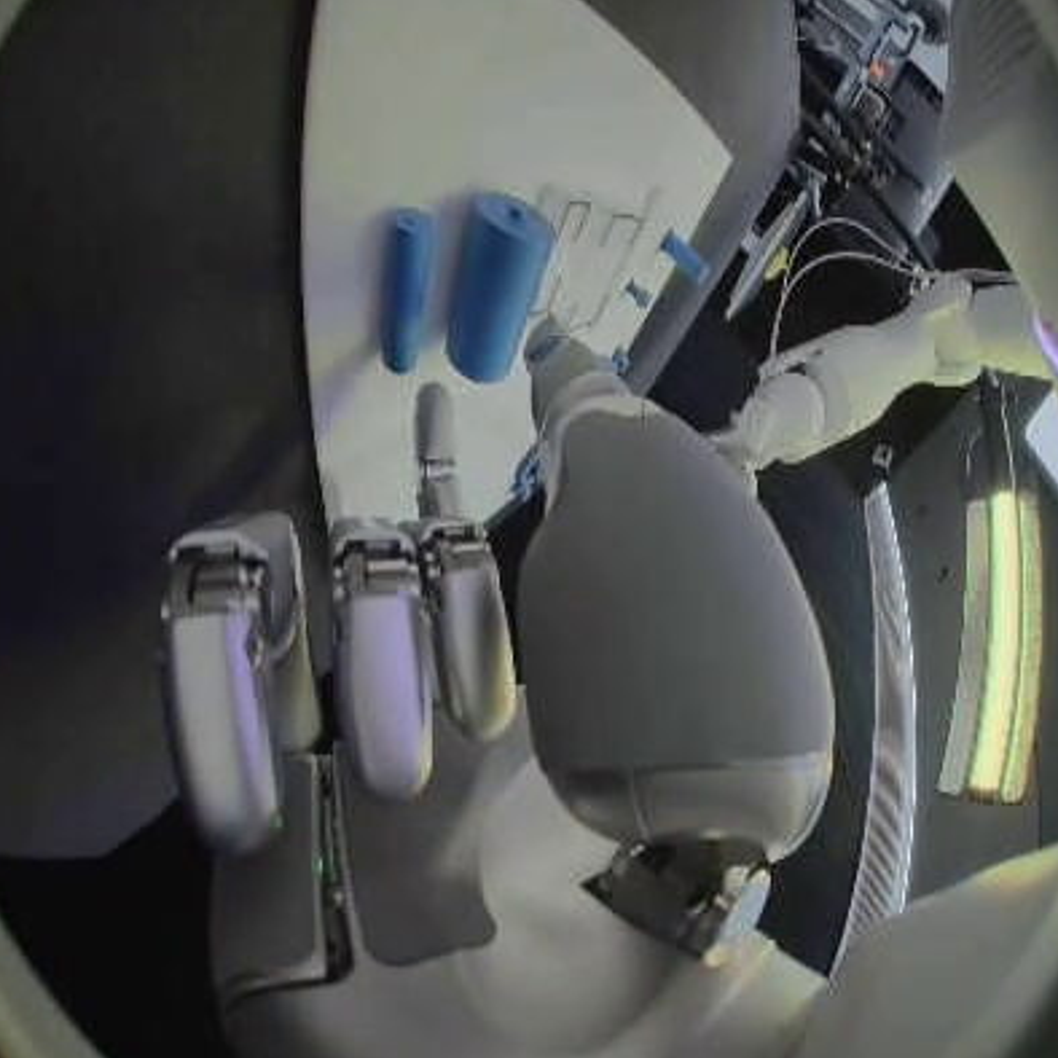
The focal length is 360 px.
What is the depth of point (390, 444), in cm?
18.5
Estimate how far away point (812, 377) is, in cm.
35.5
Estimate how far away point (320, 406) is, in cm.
13.0
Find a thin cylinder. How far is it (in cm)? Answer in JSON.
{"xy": [409, 285], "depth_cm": 10.8}
